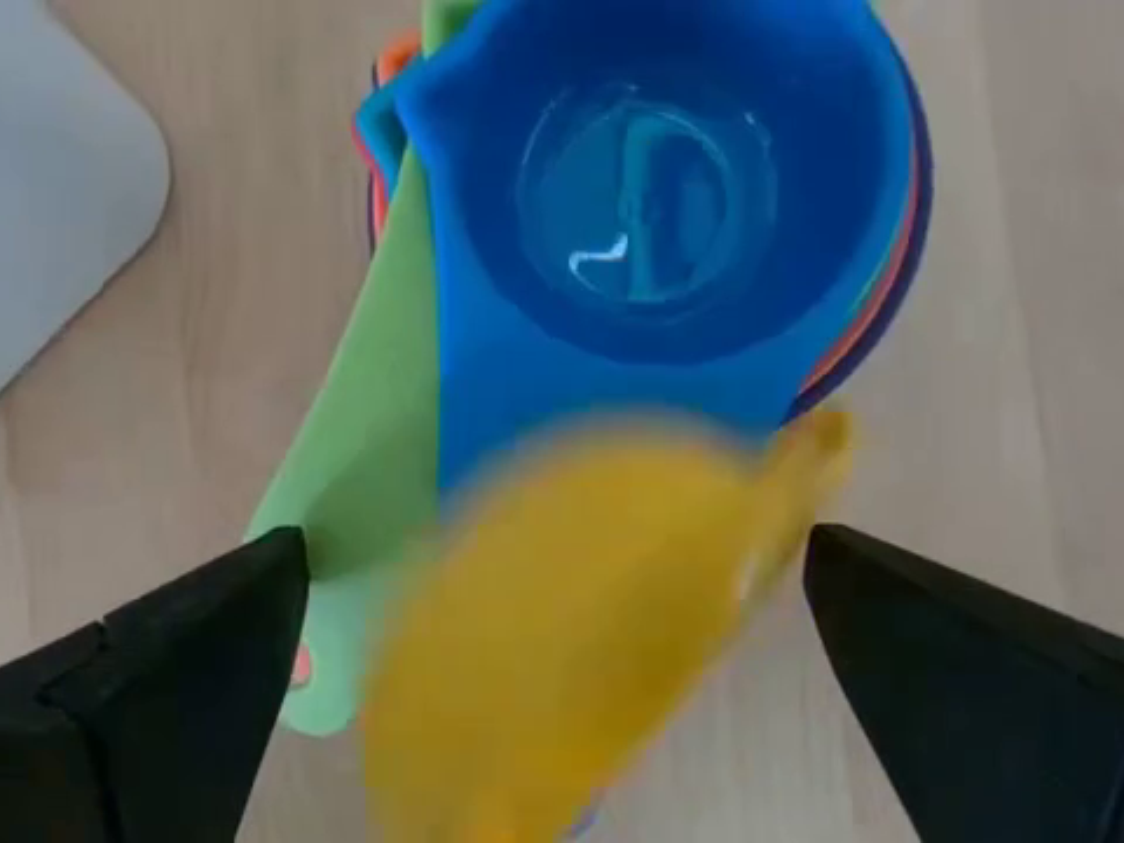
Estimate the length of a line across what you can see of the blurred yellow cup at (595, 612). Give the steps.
Actual size ~ 3.4 cm
Edges: (469, 511), (689, 689)
Size in the image = sqrt((689 - 469)**2 + (689 - 511)**2) = 283 px
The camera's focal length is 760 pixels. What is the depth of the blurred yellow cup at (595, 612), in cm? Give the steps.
Depth = focal length * actual size / size in the image = 760 * 3.4 / 283 = 9.1 cm
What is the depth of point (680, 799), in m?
0.165
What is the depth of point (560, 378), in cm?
10.6
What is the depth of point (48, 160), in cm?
14.1
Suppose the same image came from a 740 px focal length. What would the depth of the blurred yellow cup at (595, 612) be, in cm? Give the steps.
Depth = focal length * actual size / size in the image = 740 * 3.4 / 283 = 8.9 cm
